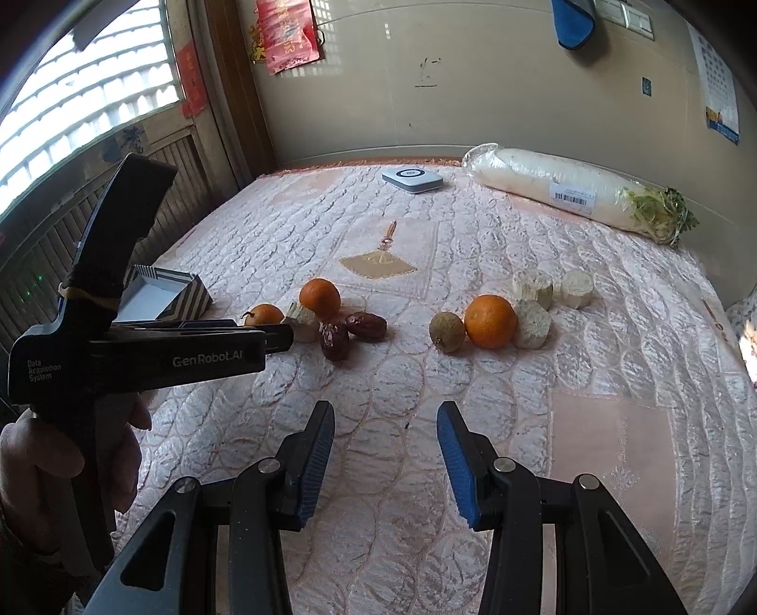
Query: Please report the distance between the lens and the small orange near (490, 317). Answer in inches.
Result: 6.6 inches
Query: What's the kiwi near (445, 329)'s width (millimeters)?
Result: 25 millimeters
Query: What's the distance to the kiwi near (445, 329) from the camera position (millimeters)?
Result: 178 millimeters
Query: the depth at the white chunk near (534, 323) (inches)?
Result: 6.8 inches
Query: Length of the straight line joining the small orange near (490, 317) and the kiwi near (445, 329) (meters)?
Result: 0.029 meters
